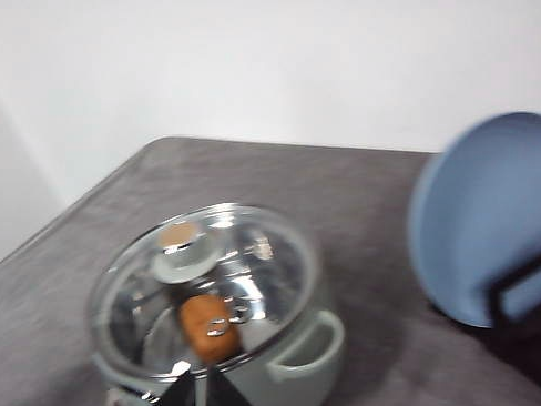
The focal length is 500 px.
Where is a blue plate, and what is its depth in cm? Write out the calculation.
Location: (476, 210)
Endpoints: (476, 127), (476, 325)
Size in pixels = 325 - 127 = 198 px
True size ≈ 18.2 cm
Distance from the camera = focal length · true size / size in pixels = 500 · 18.2 / 198 = 46.0 cm
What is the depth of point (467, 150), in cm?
44.6
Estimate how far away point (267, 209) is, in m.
0.54
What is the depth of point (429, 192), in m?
0.44
